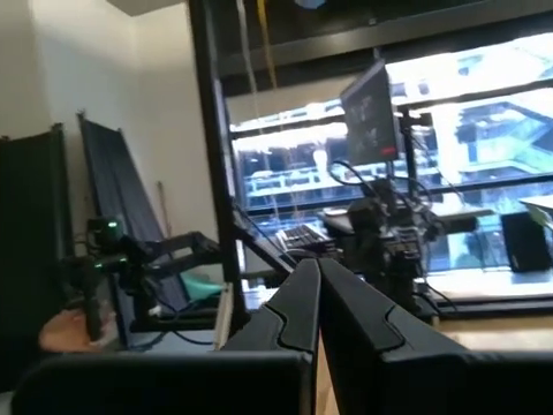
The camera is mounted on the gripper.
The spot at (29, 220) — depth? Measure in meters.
2.65 metres

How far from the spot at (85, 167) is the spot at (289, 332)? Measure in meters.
3.17 metres

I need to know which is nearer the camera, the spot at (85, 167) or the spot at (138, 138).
The spot at (85, 167)

